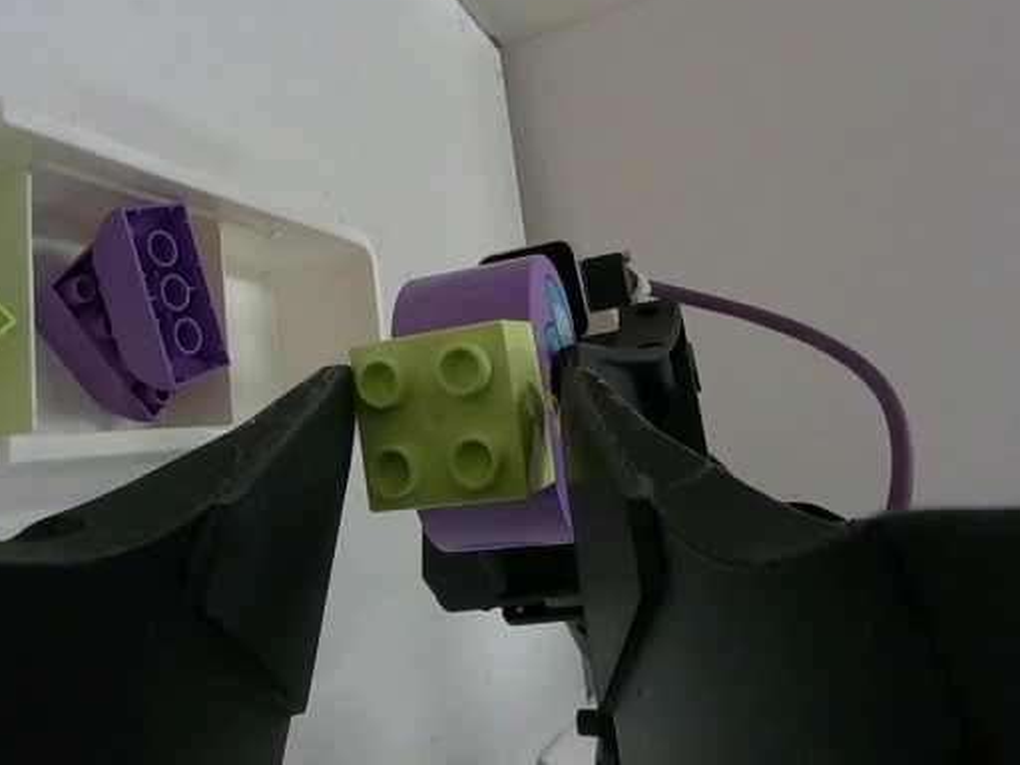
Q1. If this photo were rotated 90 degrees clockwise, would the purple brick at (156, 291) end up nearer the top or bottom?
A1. top

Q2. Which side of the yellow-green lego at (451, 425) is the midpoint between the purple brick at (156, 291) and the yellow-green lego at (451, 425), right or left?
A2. left

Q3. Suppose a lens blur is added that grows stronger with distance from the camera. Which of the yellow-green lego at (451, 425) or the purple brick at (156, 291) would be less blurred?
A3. the yellow-green lego

